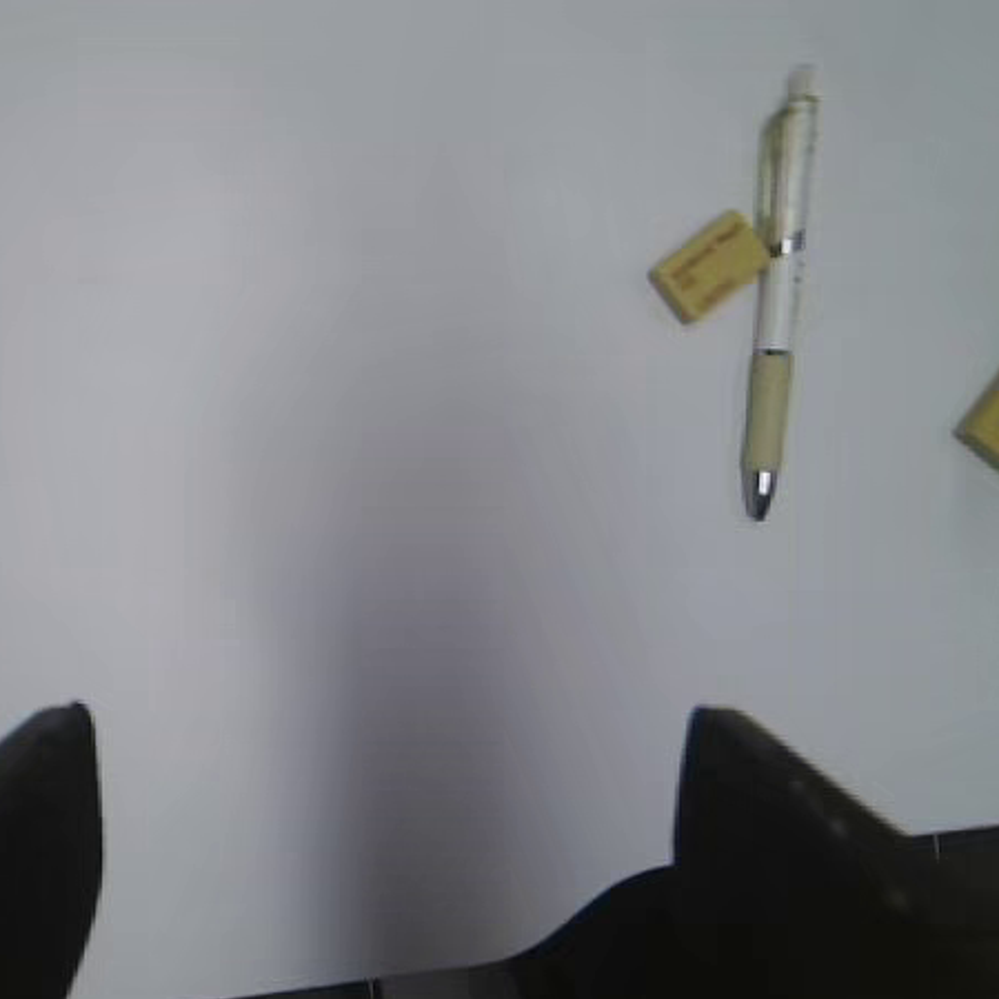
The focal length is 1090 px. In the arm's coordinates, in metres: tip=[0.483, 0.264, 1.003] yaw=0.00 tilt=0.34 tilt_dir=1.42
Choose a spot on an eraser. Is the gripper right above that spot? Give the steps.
Eraser: at (724, 256)
Going straight down, the gripper lands at: (333, 574)
Error right in the picture ≈ 0.120 m
Error up in the picture ≈ 0.101 m
Picture right, in the arm's axes = (cos(yaw), sin(yaw)) = (cos(0.00), sin(0.00)) = (1.000, 0.000)
Picture up, in the arm's axes = (-sin(yaw), cos(yaw)) = (0.000, 1.000)
Move = error right * picture right + error up * picture up = 0.120 * (1.000, 0.000) + 0.101 * (0.000, 1.000) = (0.120, 0.101) m
New position = tip + move = (0.483, 0.264) + (0.120, 0.101) = (0.603, 0.365) m
Distance to move = sqrt(0.120^2 + 0.101^2) = 0.157 m
Lined up (within 0.02 m)? 0.157 >= 0.02, so no
